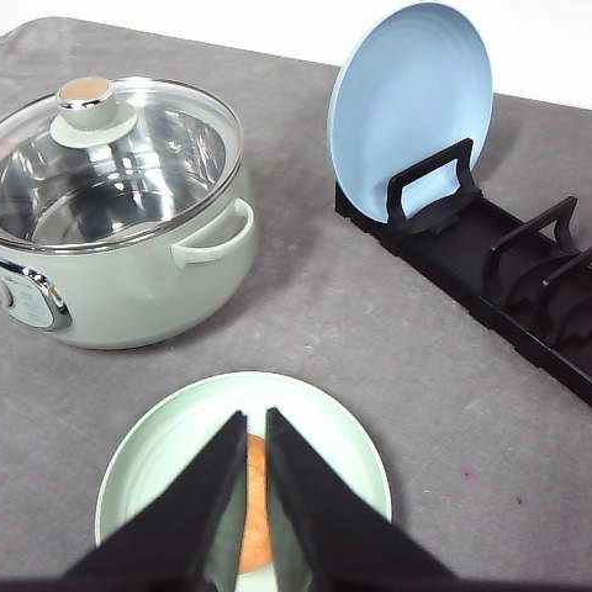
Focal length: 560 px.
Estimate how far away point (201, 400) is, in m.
0.45
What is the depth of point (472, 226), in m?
0.57
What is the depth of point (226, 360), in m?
0.49
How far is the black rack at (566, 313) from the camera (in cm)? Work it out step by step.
True span ≈ 13.3 cm
Edge pixels: (481, 322), (576, 200)
Apparent span = √((576 − 481)² + (322 − 200)²) = 155 px
Distance from the camera = focal length × true span ÷ apparent span = 560 × 13.3 ÷ 155 = 48.1 cm
